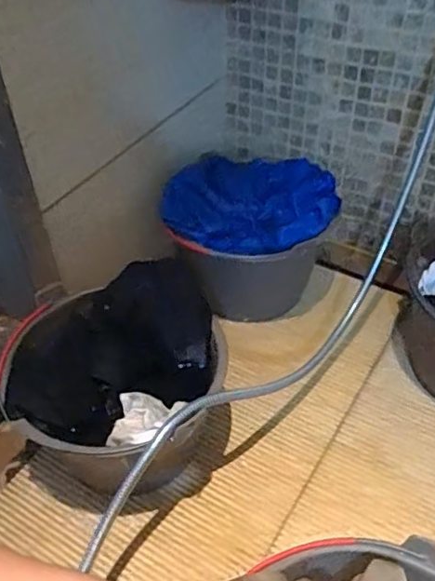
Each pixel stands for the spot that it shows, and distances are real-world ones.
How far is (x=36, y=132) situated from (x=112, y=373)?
29.2 cm

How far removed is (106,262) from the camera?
880mm

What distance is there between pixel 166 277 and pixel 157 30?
1.189ft

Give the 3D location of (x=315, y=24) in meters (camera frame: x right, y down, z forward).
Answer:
(0.140, -0.380, 0.876)

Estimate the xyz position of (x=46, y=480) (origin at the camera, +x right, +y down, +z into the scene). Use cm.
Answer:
(-23.0, 25.4, 75.6)

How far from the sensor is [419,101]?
0.878 m

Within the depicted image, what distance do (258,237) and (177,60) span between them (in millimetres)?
301

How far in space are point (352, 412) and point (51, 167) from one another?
0.530 m

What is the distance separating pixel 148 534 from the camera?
0.717 metres

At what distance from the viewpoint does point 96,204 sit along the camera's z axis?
2.748ft

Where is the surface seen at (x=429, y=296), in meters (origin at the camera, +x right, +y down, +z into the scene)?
(0.304, 0.010, 0.847)

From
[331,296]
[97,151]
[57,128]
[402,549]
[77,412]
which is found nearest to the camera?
[402,549]

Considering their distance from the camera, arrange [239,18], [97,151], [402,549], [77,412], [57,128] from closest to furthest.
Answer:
[402,549], [77,412], [57,128], [97,151], [239,18]

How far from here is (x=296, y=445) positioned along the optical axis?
803 mm

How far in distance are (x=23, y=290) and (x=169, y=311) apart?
0.222 metres

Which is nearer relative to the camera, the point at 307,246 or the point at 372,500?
the point at 372,500

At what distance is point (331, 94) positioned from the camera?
0.938 m

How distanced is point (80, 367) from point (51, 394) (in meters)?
0.045

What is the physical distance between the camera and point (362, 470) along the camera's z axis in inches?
30.41

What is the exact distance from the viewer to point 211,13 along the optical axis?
88.3 centimetres

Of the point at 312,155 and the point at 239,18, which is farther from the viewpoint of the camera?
the point at 312,155

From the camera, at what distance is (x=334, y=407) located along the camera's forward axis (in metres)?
0.845

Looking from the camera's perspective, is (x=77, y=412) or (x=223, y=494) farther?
(x=223, y=494)
